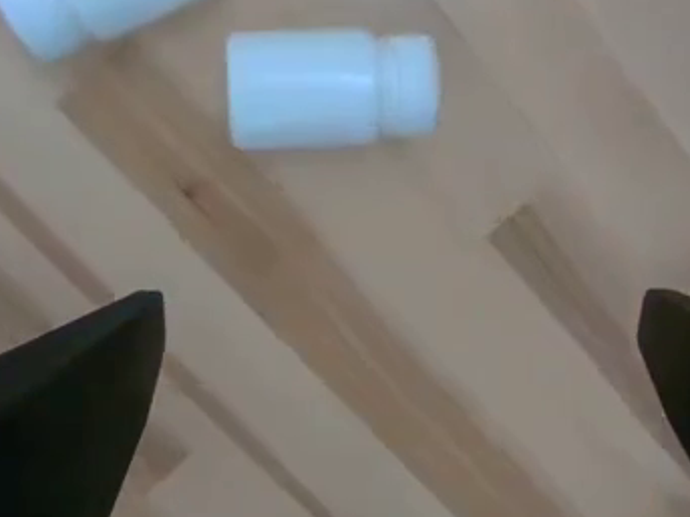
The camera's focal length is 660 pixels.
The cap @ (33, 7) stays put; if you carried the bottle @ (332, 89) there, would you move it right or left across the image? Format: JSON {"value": "left"}
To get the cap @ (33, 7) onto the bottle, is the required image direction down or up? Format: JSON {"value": "down"}
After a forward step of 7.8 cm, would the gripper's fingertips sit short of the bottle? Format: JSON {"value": true}
